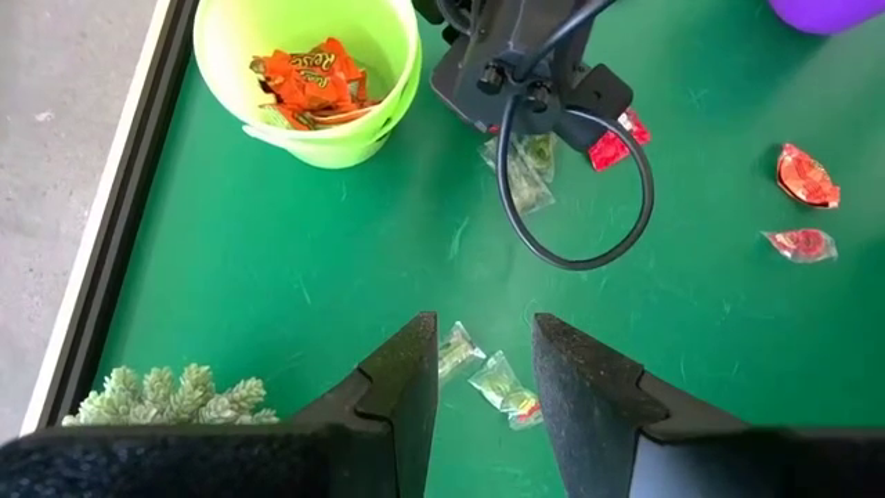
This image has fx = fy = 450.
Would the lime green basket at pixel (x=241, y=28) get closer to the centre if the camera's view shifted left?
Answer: yes
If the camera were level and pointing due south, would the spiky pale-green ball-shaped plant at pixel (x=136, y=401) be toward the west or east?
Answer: east
